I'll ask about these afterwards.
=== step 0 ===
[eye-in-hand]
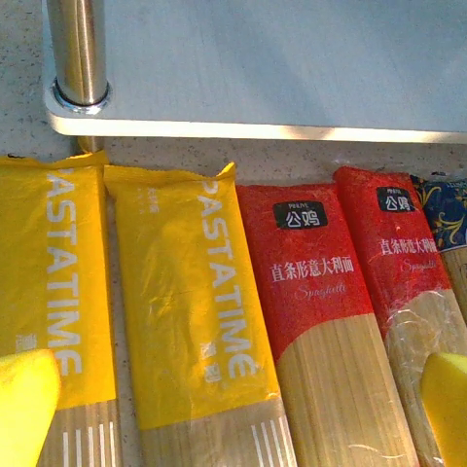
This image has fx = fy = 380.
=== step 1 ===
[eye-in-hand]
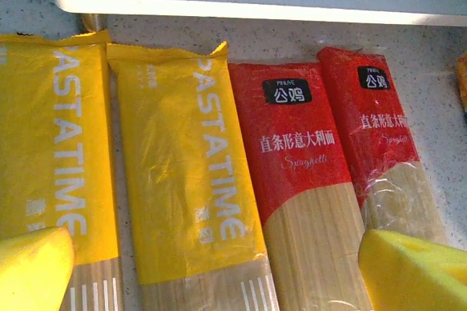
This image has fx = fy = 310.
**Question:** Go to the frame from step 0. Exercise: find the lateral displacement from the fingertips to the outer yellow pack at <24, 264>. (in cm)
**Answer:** left 11.5 centimetres

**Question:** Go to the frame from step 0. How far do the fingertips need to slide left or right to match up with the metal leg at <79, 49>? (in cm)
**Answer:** left 7.4 centimetres

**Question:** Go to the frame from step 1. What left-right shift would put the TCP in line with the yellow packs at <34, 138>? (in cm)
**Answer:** left 10.4 centimetres

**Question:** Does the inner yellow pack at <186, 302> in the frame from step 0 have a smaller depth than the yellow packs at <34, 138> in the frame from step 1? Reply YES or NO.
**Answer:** NO

